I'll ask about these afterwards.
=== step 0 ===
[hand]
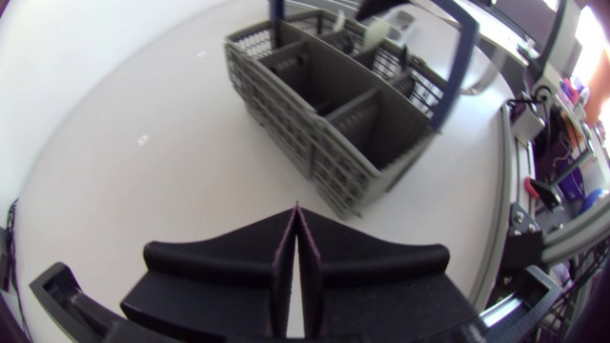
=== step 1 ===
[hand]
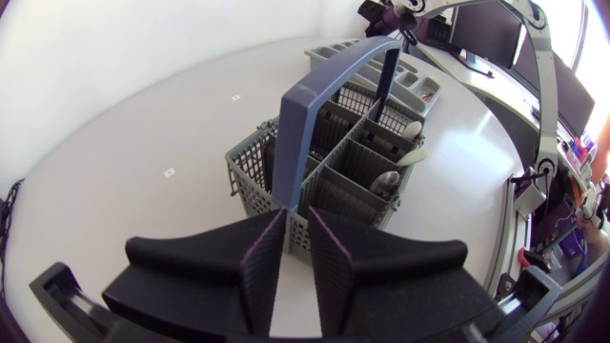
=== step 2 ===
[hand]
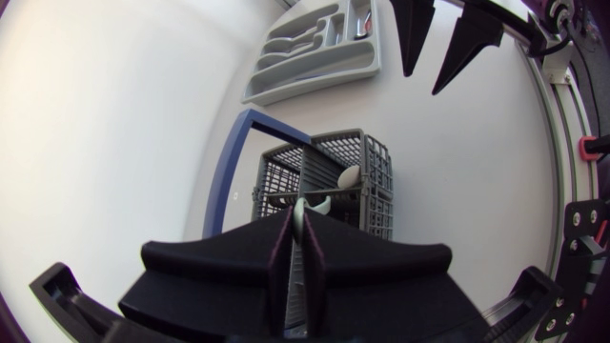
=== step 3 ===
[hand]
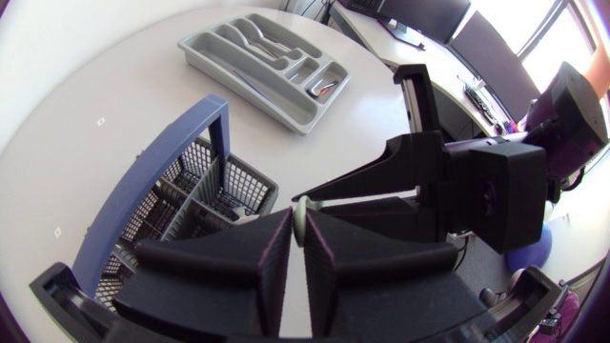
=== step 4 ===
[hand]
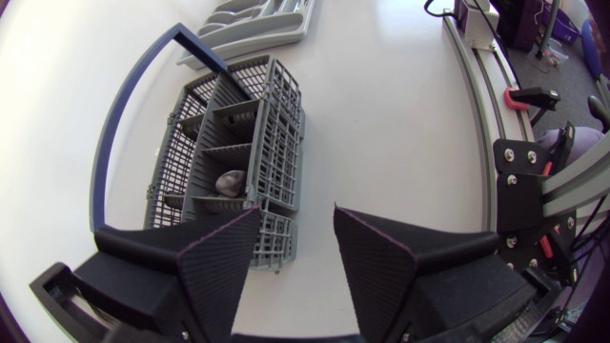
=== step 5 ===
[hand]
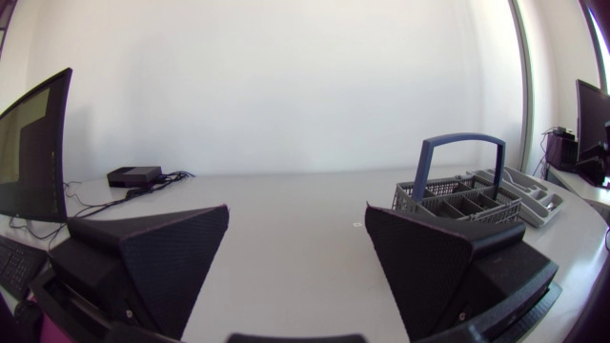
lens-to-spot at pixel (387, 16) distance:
27.2 inches
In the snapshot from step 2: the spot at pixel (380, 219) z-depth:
7.9 inches
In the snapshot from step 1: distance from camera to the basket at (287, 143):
4.7 inches
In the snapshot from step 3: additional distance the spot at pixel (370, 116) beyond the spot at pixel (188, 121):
15.8 inches
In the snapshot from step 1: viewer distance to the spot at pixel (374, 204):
7.2 inches
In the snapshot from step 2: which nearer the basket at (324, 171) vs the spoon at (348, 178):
The spoon
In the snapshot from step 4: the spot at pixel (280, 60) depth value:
15.4 inches
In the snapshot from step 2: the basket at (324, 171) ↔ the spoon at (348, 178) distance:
3.1 inches
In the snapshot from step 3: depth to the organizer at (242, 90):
15.9 inches
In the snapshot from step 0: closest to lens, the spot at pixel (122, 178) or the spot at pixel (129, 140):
The spot at pixel (122, 178)
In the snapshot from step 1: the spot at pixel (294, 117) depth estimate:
4.2 inches
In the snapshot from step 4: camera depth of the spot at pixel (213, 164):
8.7 inches
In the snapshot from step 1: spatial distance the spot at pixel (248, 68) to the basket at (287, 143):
21.4 inches
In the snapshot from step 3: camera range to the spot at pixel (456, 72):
47.6 inches
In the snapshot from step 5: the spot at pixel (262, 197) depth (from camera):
23.7 inches
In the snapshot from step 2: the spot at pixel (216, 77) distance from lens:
30.3 inches
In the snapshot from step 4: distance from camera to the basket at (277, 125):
8.5 inches
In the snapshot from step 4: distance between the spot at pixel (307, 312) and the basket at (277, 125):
8.7 inches
